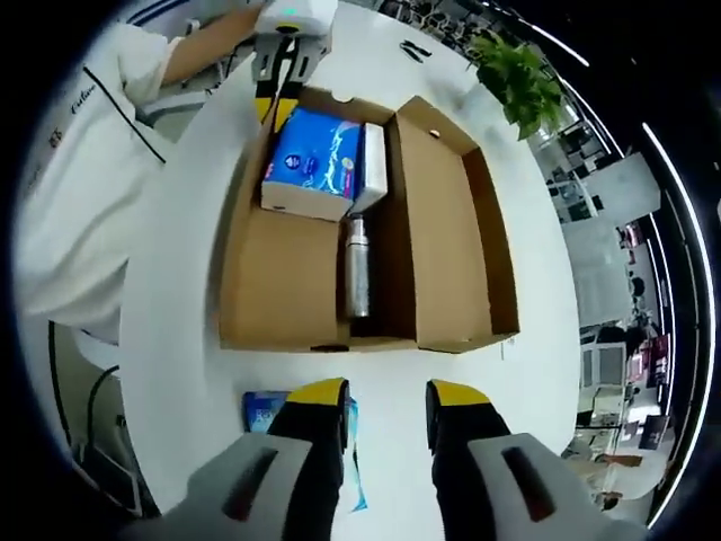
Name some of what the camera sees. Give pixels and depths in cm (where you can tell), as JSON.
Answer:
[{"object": "blue soft tissue pack", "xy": [316, 158], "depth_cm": 22.4}, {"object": "metal bottle", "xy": [357, 265], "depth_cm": 24.9}, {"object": "cardboard shoe box", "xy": [282, 271], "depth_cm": 23.7}, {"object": "potted plant", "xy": [518, 73]}, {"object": "small blue packet", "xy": [261, 411], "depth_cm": 15.3}, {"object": "table", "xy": [169, 316]}]

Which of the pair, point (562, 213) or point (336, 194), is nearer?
point (336, 194)

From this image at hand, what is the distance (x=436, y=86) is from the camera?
59.0cm

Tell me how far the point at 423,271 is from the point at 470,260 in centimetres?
10.7

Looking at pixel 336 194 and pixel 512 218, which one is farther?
pixel 512 218

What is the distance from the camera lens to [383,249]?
25.2cm

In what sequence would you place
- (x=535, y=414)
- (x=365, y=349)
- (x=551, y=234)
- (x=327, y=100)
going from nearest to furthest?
(x=365, y=349), (x=327, y=100), (x=535, y=414), (x=551, y=234)

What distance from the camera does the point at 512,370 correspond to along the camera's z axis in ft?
1.277

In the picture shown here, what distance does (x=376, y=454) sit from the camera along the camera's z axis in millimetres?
232

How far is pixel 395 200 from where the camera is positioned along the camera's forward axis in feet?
0.798

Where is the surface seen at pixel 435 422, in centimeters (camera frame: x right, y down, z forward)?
(2.1, 5.6, 7.6)

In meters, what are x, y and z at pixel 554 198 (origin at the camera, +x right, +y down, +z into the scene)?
(3.090, -1.356, 3.205)

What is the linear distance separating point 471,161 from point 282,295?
0.349 meters

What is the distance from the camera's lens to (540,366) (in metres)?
0.451

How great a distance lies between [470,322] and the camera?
25.9 cm

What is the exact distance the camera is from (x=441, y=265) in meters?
0.240

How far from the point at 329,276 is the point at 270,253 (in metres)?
0.071

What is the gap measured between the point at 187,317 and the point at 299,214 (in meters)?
0.171
